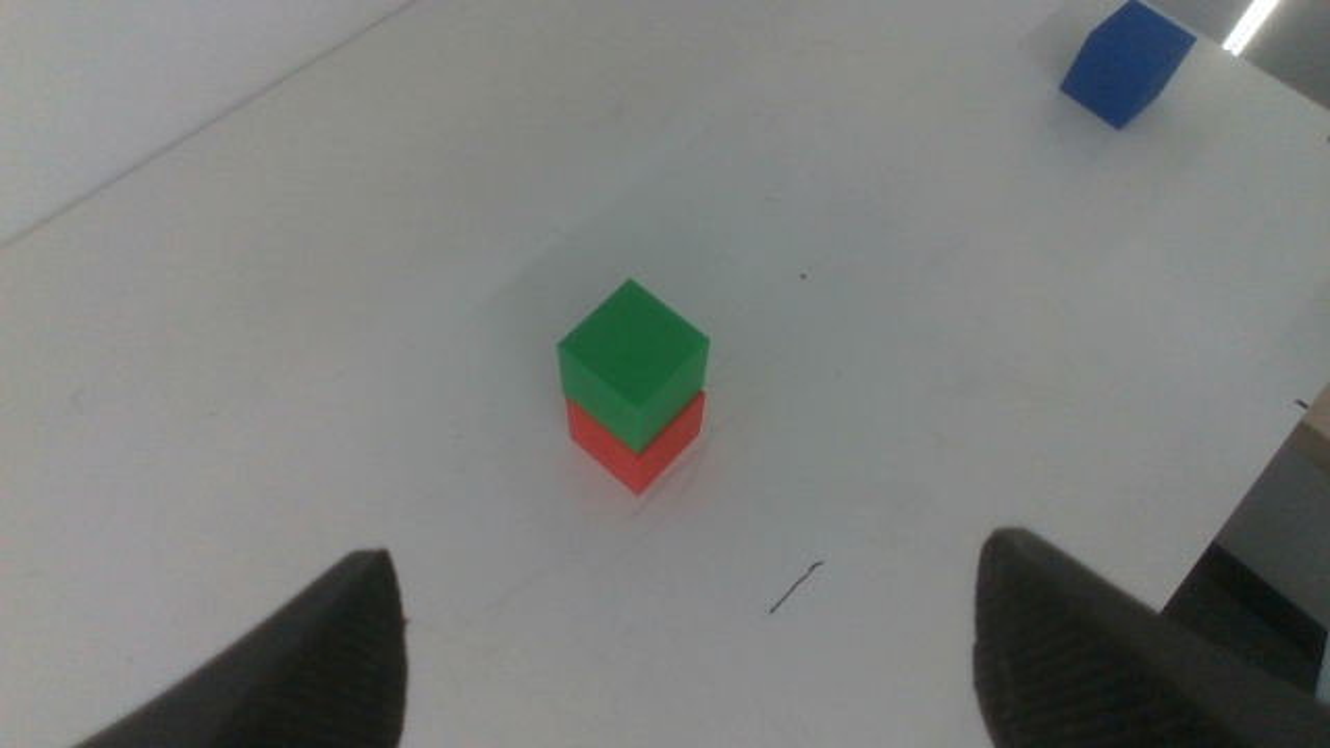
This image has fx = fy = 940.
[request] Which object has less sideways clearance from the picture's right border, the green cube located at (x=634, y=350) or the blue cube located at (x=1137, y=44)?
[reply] the blue cube
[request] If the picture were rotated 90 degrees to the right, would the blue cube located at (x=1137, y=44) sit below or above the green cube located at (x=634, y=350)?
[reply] below
